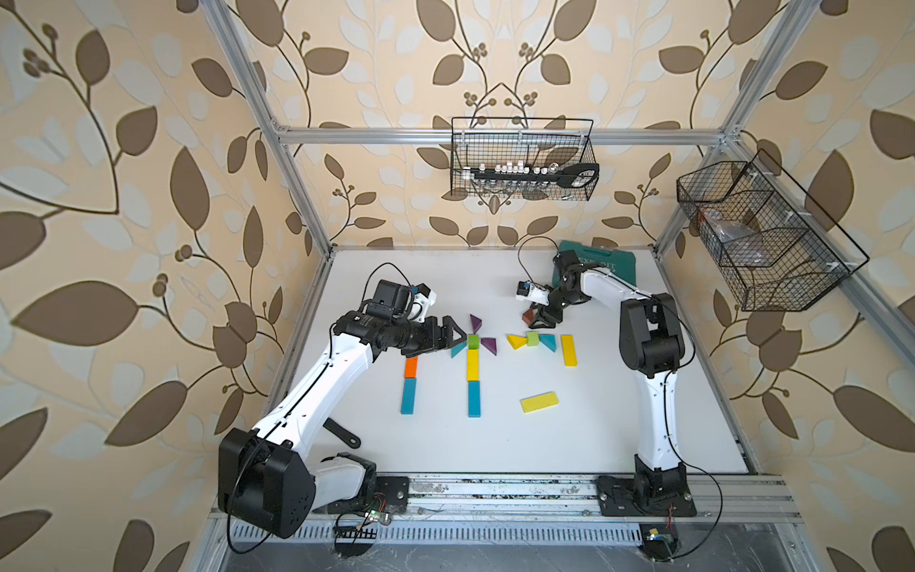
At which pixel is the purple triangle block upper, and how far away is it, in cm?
(489, 343), 98.1 cm
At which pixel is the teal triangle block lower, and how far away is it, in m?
(550, 341), 0.975 m
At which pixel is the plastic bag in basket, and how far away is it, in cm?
(737, 243), 71.2 cm
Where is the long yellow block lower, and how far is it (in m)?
(541, 401), 0.886 m
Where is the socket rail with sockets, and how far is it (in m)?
(517, 175), 0.835 m
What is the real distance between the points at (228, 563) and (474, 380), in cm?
61.7
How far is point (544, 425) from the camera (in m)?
0.886
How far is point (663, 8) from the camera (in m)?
0.737
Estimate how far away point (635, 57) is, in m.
0.804
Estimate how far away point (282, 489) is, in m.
0.391
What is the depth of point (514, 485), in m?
0.772
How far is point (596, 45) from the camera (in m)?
0.786
